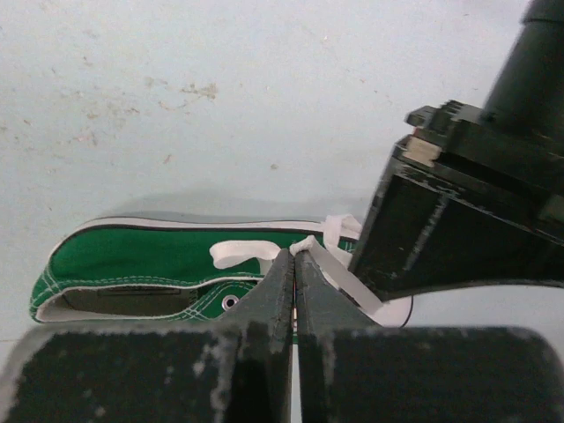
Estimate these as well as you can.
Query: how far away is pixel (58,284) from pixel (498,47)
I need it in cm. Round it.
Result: About 41 centimetres.
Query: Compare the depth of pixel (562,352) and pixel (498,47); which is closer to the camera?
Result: Pixel (498,47).
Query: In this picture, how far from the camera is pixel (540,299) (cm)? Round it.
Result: About 40 centimetres.
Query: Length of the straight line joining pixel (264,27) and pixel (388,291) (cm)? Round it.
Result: About 21 centimetres.
